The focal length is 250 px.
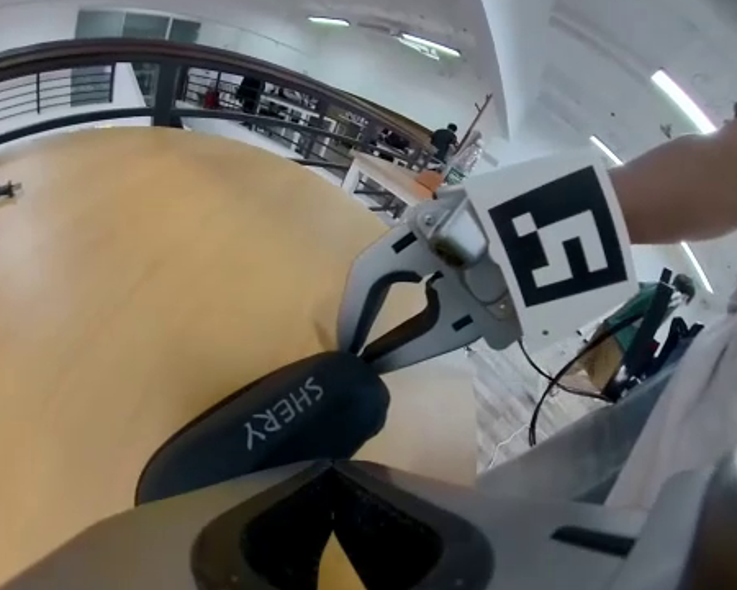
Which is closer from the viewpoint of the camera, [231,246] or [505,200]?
[505,200]

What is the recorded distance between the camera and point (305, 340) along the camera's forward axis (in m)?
0.220

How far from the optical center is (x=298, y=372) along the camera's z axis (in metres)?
0.142

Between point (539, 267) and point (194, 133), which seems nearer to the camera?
point (539, 267)

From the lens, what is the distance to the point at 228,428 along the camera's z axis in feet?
0.324

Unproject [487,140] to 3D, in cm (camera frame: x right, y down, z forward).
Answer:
(252.1, -327.8, 480.8)

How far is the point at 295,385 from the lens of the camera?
5.15 inches

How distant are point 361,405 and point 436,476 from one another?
4.74 inches

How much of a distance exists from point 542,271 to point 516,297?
1.9 cm

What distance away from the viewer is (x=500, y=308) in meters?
0.150

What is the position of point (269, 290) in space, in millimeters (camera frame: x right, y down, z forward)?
(-101, -6, 242)

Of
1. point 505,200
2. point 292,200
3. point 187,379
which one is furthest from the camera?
point 292,200

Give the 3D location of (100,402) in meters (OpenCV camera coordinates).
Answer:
(-0.167, 0.060, 0.091)

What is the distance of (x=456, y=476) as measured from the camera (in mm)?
197

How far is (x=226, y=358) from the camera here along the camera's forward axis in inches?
6.53

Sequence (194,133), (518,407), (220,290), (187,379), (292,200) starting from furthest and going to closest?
(518,407) > (194,133) > (292,200) > (220,290) > (187,379)

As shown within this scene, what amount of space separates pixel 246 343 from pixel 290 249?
0.536ft

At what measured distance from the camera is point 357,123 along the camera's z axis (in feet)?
12.493

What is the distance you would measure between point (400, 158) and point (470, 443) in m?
2.975

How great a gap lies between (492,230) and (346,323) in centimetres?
11.4

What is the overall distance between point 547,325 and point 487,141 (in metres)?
6.217

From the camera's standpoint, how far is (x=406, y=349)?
17.7cm

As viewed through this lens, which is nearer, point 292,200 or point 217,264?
point 217,264
